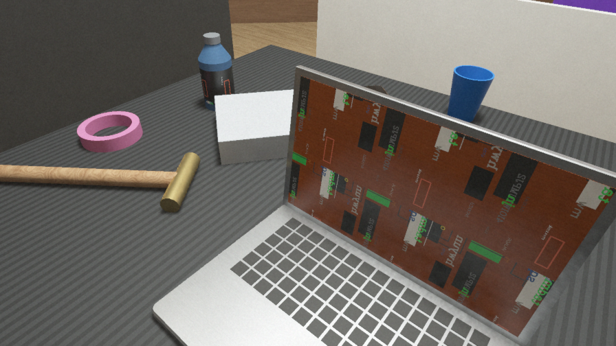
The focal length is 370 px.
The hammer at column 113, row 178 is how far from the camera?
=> 21.3 in.
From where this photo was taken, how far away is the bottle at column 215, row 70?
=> 27.4 in.
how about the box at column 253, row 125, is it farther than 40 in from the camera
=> No.
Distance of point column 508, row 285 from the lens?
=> 13.8 in.
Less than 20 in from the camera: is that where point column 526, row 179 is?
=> Yes.
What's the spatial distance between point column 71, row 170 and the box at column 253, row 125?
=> 11.0 in.
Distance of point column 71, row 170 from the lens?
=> 21.5 in.
